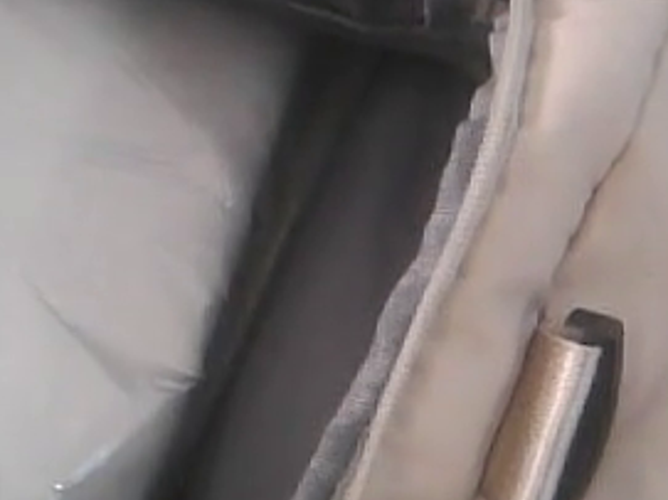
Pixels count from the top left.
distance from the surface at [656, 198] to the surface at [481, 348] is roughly 4.9 cm
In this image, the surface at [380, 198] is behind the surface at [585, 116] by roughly 6.2 cm.
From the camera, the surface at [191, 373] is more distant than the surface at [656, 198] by 5.0 cm.
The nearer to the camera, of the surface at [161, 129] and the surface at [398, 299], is the surface at [398, 299].
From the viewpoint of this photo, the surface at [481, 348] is 24.1 cm away.
